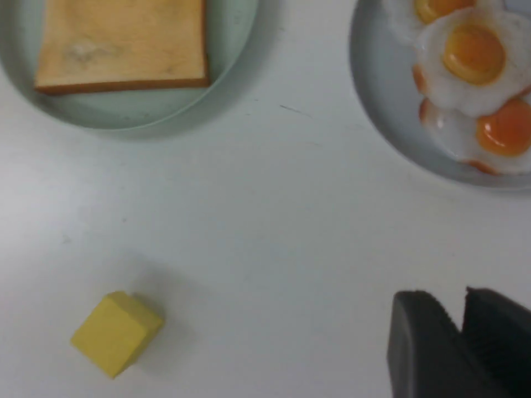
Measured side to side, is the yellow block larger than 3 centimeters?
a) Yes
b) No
a
